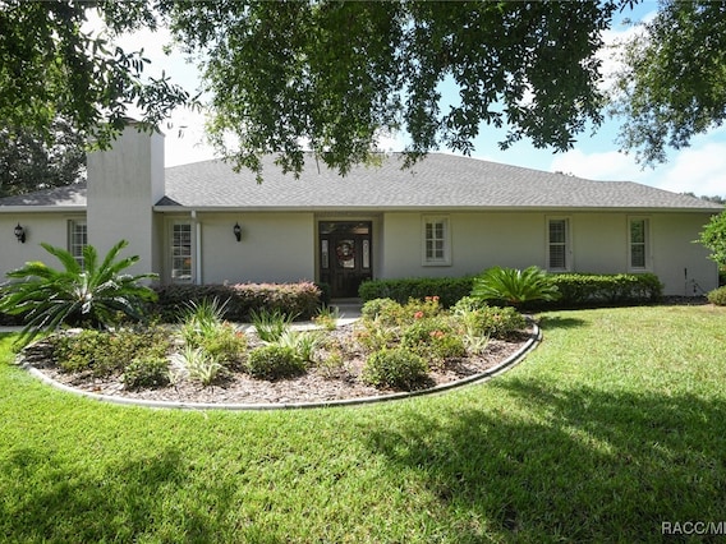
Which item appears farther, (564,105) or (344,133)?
(344,133)

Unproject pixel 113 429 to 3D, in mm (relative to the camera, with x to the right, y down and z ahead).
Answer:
(-2416, 1524, 3943)

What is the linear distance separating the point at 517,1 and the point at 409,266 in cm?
988

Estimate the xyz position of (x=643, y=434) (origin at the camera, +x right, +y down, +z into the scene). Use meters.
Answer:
(2.48, 1.44, 3.80)

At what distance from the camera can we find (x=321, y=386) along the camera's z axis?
528cm

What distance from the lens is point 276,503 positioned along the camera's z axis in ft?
9.48

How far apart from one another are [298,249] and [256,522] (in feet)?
35.3

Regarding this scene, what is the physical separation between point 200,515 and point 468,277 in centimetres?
1041

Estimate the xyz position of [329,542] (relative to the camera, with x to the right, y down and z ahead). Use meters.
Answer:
(-0.21, 1.67, 2.57)

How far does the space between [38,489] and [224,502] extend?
1.41 metres

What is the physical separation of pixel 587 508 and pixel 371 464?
1.53 meters

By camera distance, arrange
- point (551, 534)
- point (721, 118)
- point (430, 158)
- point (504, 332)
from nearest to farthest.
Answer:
point (551, 534) → point (504, 332) → point (721, 118) → point (430, 158)

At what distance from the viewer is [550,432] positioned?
3.87 meters

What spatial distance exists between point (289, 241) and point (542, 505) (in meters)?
11.1

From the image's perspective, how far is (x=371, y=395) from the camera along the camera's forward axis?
16.2 feet

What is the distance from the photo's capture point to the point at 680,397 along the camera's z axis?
15.3 feet

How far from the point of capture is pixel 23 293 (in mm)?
6925

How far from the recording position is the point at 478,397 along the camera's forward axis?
479 cm

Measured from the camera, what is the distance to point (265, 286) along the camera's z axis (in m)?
11.1

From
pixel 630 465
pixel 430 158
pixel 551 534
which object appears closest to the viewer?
pixel 551 534

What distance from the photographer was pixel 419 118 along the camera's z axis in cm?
466

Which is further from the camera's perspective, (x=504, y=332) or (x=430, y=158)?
(x=430, y=158)

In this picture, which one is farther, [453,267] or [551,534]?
[453,267]
